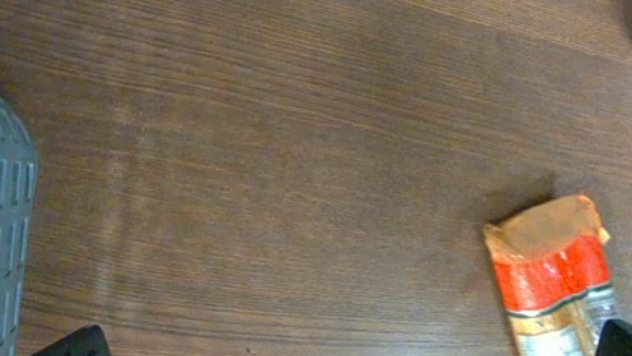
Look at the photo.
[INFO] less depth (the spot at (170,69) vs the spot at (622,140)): The spot at (170,69)
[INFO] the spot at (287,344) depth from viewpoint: 367 mm
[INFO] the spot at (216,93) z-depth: 357 mm
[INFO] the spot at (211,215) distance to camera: 357 mm
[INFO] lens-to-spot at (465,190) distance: 386 mm
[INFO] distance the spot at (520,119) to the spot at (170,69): 273 mm
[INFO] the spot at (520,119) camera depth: 393 mm
